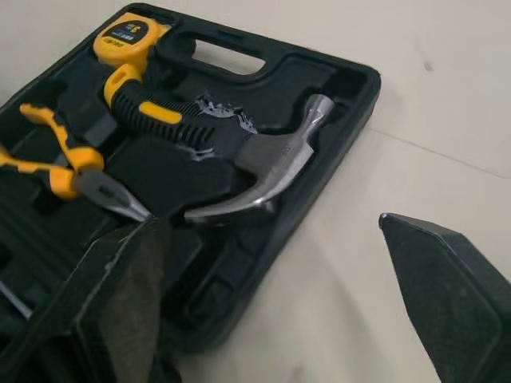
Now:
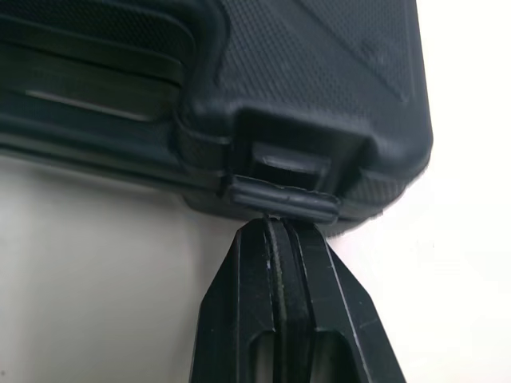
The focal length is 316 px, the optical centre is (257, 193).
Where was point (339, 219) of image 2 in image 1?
on the gripper
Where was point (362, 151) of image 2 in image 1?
moved
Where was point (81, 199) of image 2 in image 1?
out of view
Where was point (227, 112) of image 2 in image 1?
moved
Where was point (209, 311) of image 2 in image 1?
on the gripper
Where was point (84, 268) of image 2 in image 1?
out of view
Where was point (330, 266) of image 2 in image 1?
on the gripper
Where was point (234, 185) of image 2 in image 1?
moved
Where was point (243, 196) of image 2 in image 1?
moved
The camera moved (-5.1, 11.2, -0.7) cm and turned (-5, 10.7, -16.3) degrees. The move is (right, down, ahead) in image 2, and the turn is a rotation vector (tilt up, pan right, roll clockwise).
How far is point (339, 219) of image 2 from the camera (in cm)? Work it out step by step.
Same point in image 1: it moves with the camera, so can't triangulate
Depth by eye ≈ 8.5 cm
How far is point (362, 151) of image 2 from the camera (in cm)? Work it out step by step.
Same point in image 1: it moved, so can't triangulate
Depth by eye ≈ 6.6 cm
